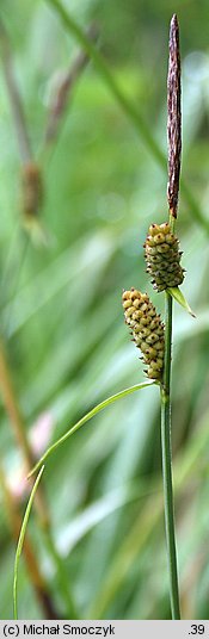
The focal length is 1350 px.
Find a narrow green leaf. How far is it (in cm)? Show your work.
Pixel: (22, 540)
Edge pixels: (14, 619), (42, 466)
Apparent span = sqrt((42 - 14)^2 + (619 - 466)^2) = 156 px
Actual span: about 2.2 cm
Depth = focal length * actual span / apparent span = 1350 * 2.2 / 156 = 19.0 cm
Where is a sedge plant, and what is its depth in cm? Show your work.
Pixel: (153, 324)
Edge pixels: (172, 615), (177, 24)
Apparent span = sqrt((177 - 172)^2 + (615 - 24)^2) = 591 px
Actual span: about 8.2 cm
Depth = focal length * actual span / apparent span = 1350 * 8.2 / 591 = 18.7 cm
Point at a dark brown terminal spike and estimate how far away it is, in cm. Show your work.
Pixel: (174, 115)
Edge pixels: (174, 14), (174, 217)
Apparent span = 217 - 14 = 203 px
Actual span: about 2.7 cm
Depth = focal length * actual span / apparent span = 1350 * 2.7 / 203 = 18.0 cm
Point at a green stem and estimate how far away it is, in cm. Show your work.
Pixel: (168, 461)
Edge pixels: (166, 292), (173, 616)
Apparent span = sqrt((173 - 166)^2 + (616 - 292)^2) = 324 px
Actual span: about 4.6 cm
Depth = focal length * actual span / apparent span = 1350 * 4.6 / 324 = 19.2 cm
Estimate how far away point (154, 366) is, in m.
0.188
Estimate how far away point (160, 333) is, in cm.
18.9
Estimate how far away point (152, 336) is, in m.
0.188
